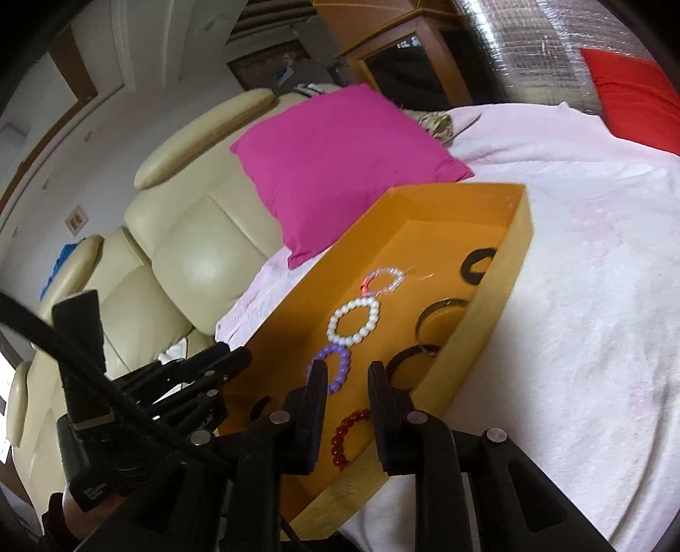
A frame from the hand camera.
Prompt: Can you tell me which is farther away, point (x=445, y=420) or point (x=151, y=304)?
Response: point (x=151, y=304)

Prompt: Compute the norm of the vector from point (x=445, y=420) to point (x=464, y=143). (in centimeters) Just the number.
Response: 57.0

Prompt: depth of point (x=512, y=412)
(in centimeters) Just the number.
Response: 14.3

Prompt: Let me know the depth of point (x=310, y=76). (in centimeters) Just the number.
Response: 298.7

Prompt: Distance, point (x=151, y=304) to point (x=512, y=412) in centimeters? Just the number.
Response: 80.4

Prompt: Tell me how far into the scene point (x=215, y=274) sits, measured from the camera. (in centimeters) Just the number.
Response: 51.5

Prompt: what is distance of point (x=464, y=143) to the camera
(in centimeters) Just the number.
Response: 46.9

